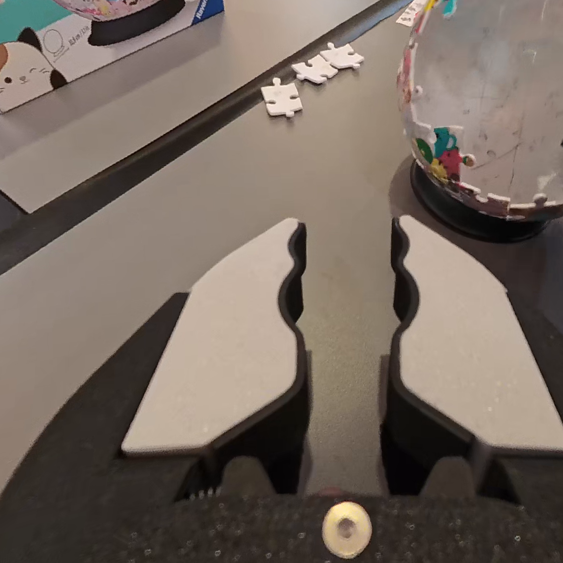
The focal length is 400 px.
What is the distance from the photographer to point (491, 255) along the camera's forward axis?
0.664 feet

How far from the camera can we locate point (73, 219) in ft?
0.768

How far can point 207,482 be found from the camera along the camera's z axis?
7.0 centimetres

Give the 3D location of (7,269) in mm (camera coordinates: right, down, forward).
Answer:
(-127, -8, 221)

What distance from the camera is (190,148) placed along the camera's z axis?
0.258 m

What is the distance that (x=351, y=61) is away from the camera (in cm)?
29.4

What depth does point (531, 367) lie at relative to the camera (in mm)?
69

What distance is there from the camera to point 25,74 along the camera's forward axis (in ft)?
0.903

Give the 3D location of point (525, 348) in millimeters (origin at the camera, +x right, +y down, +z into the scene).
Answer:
(48, 13, 72)

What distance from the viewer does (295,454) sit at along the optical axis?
0.166 meters

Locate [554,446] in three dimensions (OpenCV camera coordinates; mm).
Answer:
(43, 25, 57)

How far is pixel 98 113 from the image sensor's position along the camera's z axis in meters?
0.279
